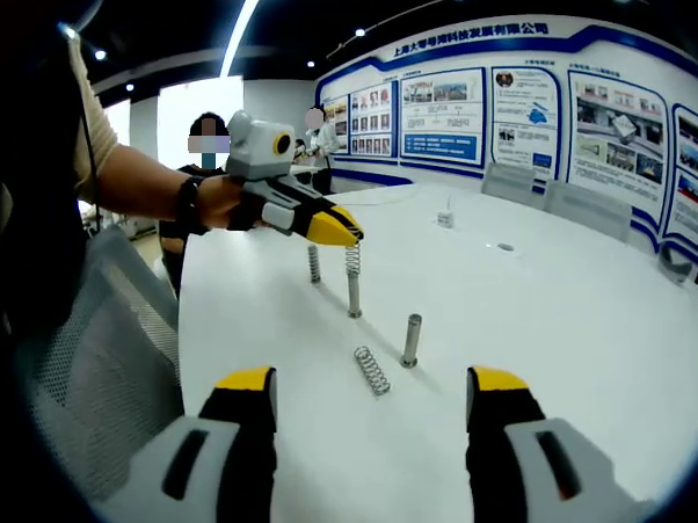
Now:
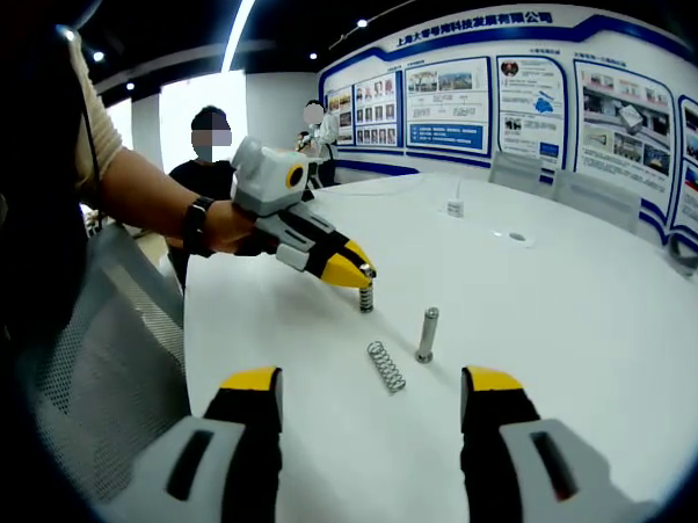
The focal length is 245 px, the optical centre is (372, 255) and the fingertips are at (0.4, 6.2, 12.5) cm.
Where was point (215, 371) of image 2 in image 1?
[209, 373]
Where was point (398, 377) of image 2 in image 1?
[383, 380]
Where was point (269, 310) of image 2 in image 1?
[261, 311]
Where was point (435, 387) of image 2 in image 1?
[420, 391]
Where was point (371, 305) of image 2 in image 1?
[359, 311]
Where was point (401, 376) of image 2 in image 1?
[386, 379]
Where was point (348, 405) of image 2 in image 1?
[336, 406]
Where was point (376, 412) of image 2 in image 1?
[362, 415]
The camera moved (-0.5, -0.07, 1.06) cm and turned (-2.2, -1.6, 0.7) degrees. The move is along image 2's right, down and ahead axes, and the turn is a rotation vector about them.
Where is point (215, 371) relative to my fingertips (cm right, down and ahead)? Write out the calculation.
Match in image 1: (209, 373)
Lens distortion: too large to triangulate
Depth ~ 18.5 cm
Right of the camera ~ -15.6 cm
Down from the camera ~ 11.5 cm
Offset = (right, down, depth) - fingertips = (-15.6, 11.5, 18.5) - (0.4, 6.2, 12.5) = (-16.0, 5.3, 6.0) cm
If I closed now, would that point be between the fingertips? no
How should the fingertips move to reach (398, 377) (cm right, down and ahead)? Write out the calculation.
Match in image 1: (383, 380)
Lens distortion: small
With the camera's turn undone = (383, 380) rotated by (2.2, 1.6, -0.7) degrees = (391, 368)
Shift in y = 368 - 377 = -9 px, too small to triangulate
Depth ~ 18.5 cm
Right of the camera ~ 2.2 cm
Down from the camera ~ 10.1 cm
Offset = (right, down, depth) - fingertips = (2.2, 10.1, 18.5) - (0.4, 6.2, 12.5) = (1.8, 3.9, 6.0) cm
If I closed now, would that point be between the fingertips? no
